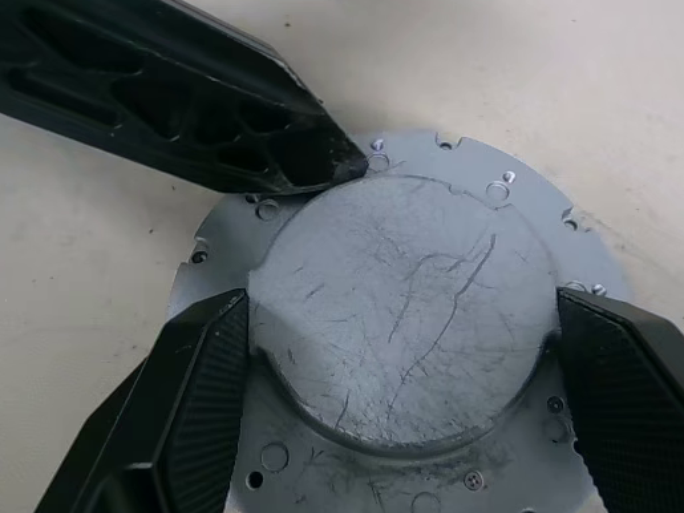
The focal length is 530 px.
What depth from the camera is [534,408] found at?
0.299ft

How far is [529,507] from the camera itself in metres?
0.084

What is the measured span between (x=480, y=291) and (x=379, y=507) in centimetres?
4.1

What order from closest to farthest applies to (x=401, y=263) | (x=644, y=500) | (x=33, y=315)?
1. (x=644, y=500)
2. (x=401, y=263)
3. (x=33, y=315)

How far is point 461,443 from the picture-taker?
0.284ft

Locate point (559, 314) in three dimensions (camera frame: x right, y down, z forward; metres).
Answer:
(0.039, 0.010, 0.094)

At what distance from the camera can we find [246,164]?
0.104 m

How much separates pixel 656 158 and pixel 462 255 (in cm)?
9.3

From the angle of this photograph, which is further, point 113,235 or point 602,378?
point 113,235

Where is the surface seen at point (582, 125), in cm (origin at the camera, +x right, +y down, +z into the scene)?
(7.3, -4.0, 15.9)

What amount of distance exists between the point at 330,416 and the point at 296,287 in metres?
0.024

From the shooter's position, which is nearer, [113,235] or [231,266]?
[231,266]

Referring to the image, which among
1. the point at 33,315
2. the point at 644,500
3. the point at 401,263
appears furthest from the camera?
the point at 33,315

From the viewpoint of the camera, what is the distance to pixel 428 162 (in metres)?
0.114

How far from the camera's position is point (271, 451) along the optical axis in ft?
0.295

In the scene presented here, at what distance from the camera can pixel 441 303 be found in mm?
95

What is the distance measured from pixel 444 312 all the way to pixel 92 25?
2.85 inches

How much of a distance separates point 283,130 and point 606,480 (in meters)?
0.079

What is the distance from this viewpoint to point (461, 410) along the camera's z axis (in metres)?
0.087

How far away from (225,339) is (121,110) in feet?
0.135

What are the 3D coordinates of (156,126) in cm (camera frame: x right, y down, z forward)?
(-3.2, -2.2, 9.1)

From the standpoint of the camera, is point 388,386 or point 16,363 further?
point 16,363

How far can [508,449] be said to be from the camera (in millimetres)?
88
